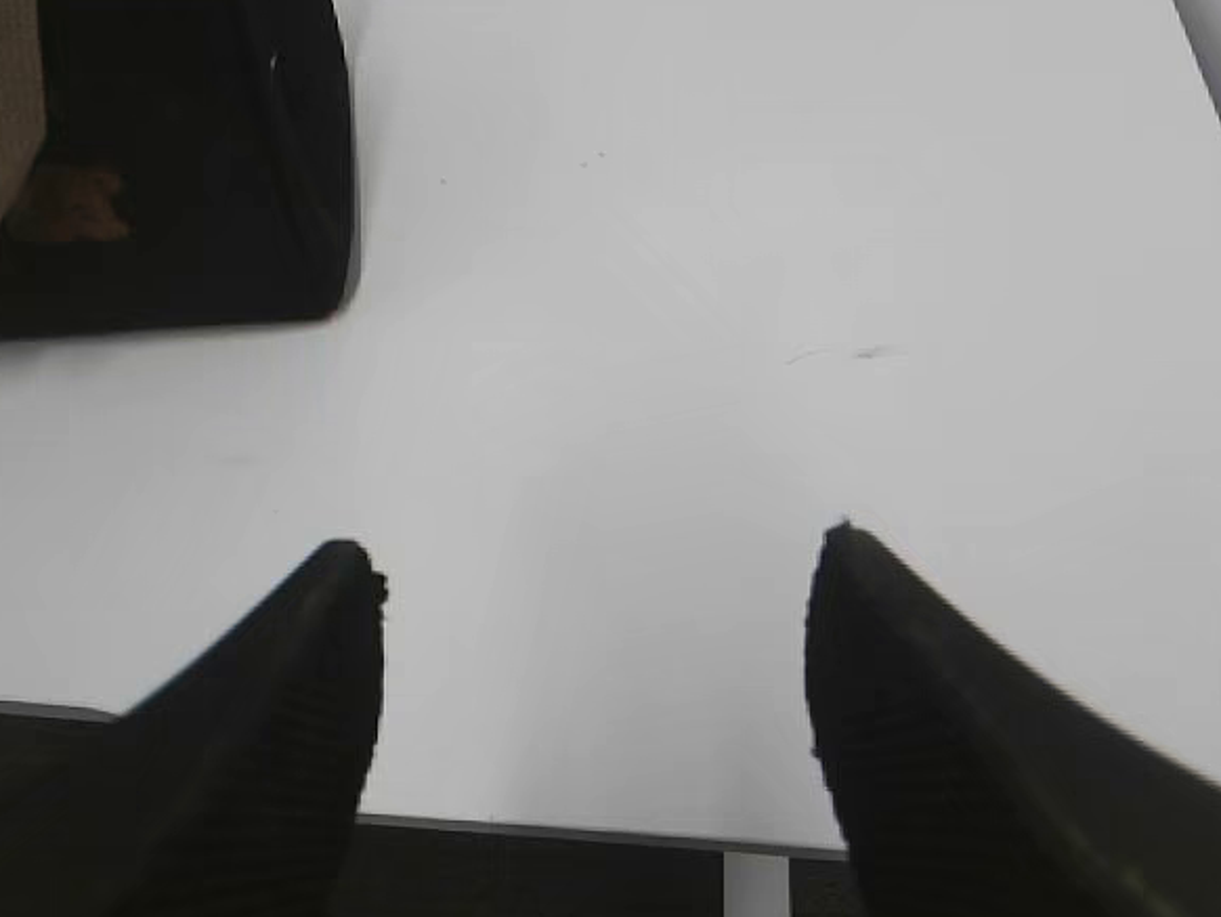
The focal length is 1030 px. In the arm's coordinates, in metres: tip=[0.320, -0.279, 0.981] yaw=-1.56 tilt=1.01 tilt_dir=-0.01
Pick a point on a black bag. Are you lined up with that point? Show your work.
Black bag: pixel (189, 200)
Spot straight below the gripper: (568, 893)
Error right in the picture ≈ -0.128 m
Error up in the picture ≈ 0.204 m
Picture right, in the arm's axes = (cos(yaw), sin(yaw)) = (cos(-1.56), sin(-1.56)) = (0.011, -1.000)
Picture up, in the arm's axes = (-sin(yaw), cos(yaw)) = (1.000, 0.011)
Move = error right × picture right + error up × picture up = -0.128 × (0.011, -1.000) + 0.204 × (1.000, 0.011) = (0.203, 0.130) m
Goal = tip + move = (0.320, -0.279) + (0.203, 0.130) = (0.523, -0.149) m
Distance to move = √(0.203² + 0.130²) = 0.241 m
Lined up (within 0.02 m)? 0.241 ≥ 0.02, so no
